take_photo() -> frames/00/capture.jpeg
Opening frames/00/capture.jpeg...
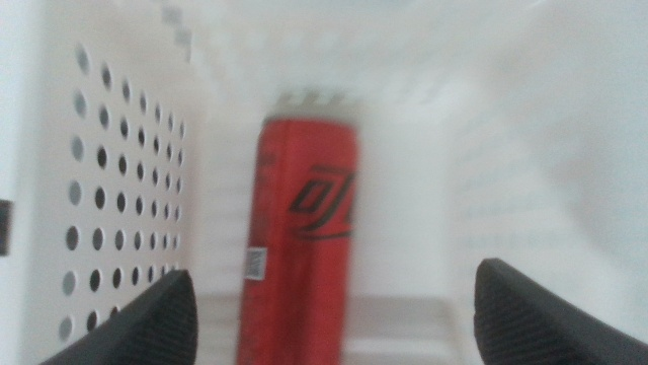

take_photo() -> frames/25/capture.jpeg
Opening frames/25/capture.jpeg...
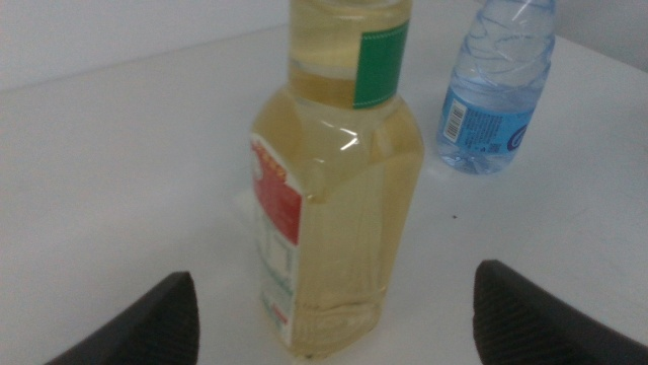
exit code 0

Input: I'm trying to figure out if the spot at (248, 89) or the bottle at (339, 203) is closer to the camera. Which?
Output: bottle at (339, 203)
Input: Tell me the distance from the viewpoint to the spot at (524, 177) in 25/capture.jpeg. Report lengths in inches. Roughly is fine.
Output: 15
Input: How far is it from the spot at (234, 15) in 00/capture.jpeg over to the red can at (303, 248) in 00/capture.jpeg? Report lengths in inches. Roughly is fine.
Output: 4
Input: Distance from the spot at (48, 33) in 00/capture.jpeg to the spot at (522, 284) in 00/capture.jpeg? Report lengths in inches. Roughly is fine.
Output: 6
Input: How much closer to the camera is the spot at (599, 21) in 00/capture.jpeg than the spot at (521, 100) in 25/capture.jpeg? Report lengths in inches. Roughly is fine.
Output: 6
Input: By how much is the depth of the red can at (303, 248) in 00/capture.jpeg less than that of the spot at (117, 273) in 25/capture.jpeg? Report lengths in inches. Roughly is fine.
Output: 2
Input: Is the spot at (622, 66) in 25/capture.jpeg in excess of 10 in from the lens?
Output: yes
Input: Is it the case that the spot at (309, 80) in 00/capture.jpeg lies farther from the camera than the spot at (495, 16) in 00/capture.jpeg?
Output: yes
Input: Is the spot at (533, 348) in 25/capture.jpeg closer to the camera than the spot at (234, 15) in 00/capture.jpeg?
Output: yes
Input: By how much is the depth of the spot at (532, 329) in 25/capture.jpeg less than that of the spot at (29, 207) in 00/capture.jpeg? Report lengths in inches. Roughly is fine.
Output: 2
